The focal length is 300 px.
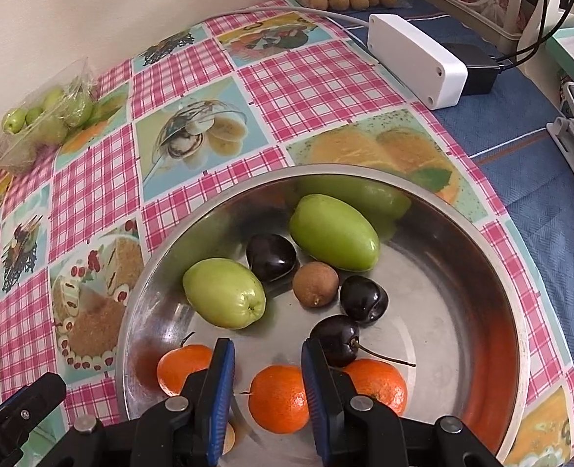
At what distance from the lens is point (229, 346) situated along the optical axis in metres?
0.107

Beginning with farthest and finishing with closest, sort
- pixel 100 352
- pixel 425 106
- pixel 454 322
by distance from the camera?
1. pixel 425 106
2. pixel 100 352
3. pixel 454 322

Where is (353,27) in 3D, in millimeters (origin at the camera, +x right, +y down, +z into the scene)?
(82, -246, 291)

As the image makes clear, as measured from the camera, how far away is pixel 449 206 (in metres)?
0.152

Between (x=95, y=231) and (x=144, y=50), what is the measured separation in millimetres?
320

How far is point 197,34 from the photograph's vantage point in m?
0.346

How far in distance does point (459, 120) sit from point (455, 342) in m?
0.182

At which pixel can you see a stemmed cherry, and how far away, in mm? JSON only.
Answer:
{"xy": [336, 341], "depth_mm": 142}

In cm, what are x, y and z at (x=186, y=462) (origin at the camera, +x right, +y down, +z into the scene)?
(-2.5, 5.7, 5.6)

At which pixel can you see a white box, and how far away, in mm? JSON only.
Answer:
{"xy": [414, 60], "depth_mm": 213}

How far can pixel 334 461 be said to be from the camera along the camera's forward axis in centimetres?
5.6

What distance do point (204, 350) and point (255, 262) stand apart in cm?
5.7

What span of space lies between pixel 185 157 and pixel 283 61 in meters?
0.145

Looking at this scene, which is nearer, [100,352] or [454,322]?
[454,322]

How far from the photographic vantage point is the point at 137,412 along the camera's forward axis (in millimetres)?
134

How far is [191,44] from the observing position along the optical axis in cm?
33.7

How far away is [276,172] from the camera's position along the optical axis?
178mm

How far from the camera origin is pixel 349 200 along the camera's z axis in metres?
0.178

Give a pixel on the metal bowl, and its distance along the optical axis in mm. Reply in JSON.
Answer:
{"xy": [477, 334], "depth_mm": 141}

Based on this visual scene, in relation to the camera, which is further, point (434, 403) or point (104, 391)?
point (104, 391)
